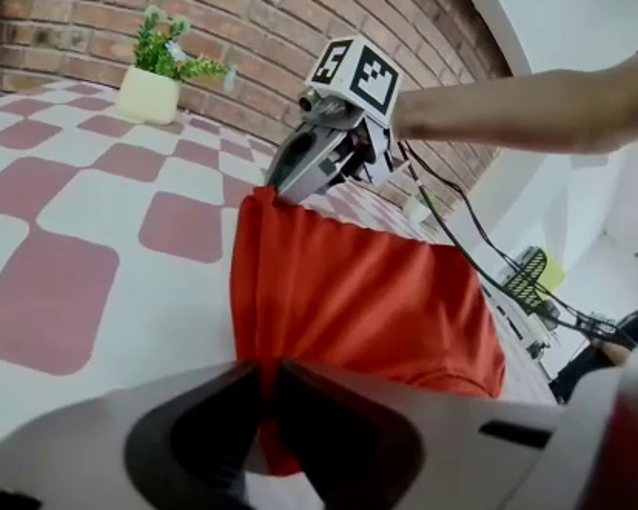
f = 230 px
Q: What is the distance between the camera and the spot at pixel (159, 270), in centimeters? Round it.
A: 12cm
Q: How far from the camera would you say the spot at pixel (332, 113) is, in centimeters? Round it.
A: 22cm
Q: So how far away from us is the spot at pixel (279, 130) in this picture, in centimeters? Round it.
A: 55cm
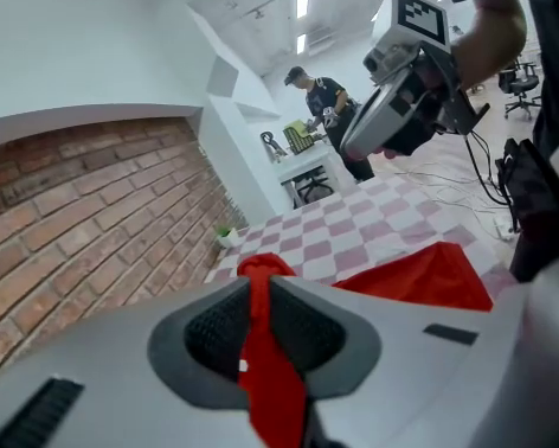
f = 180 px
Q: What is the distance between the camera and the spot at pixel (143, 83), in centimeters? Round it.
A: 41cm
Q: How far from the camera would you say the spot at pixel (108, 229) is, in centimeters? Round it.
A: 37cm
Q: So how far away from us is the spot at pixel (241, 78) in this picture, in centimeters? Round it.
A: 183cm
